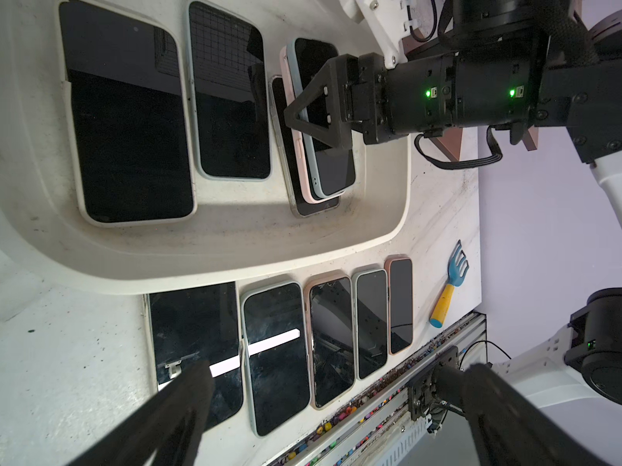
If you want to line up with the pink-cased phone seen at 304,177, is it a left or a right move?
left
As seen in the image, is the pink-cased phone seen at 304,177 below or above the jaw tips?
above
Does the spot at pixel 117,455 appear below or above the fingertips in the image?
below
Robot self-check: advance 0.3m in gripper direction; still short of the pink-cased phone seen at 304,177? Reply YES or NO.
NO
